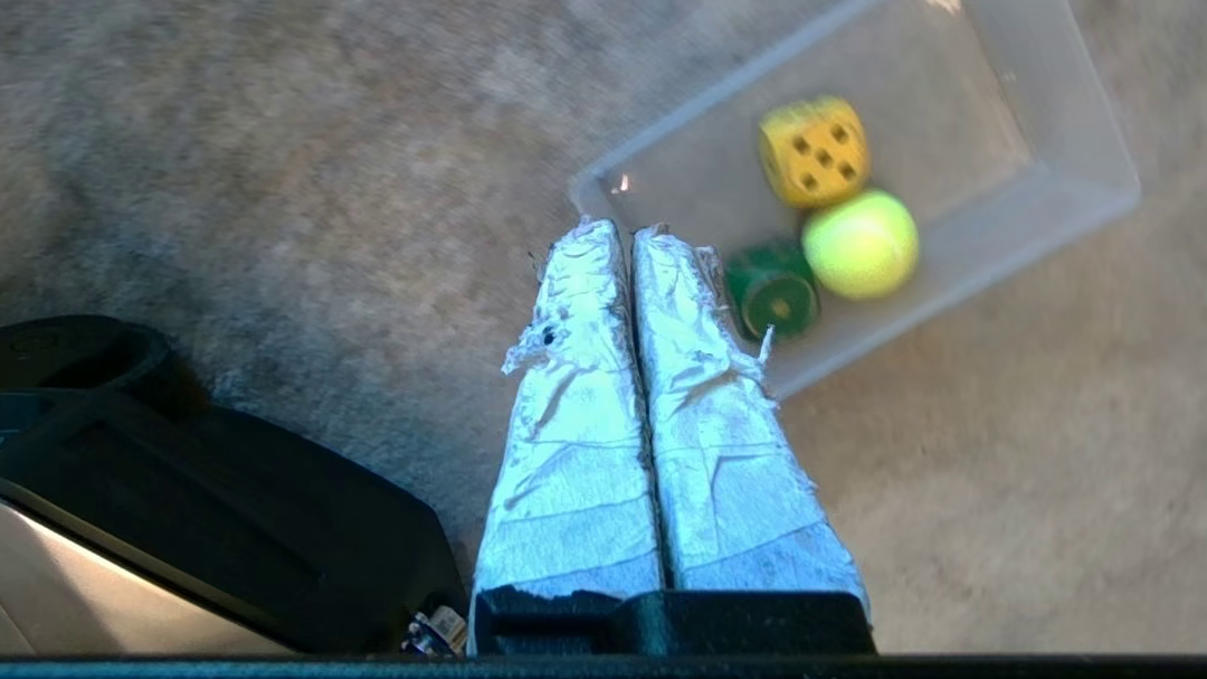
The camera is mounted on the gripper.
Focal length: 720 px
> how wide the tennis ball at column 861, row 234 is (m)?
A grasp on the tennis ball at column 861, row 234 requires a jaw opening of about 0.063 meters.
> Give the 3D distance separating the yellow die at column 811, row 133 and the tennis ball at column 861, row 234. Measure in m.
The yellow die at column 811, row 133 and the tennis ball at column 861, row 234 are 0.066 meters apart.
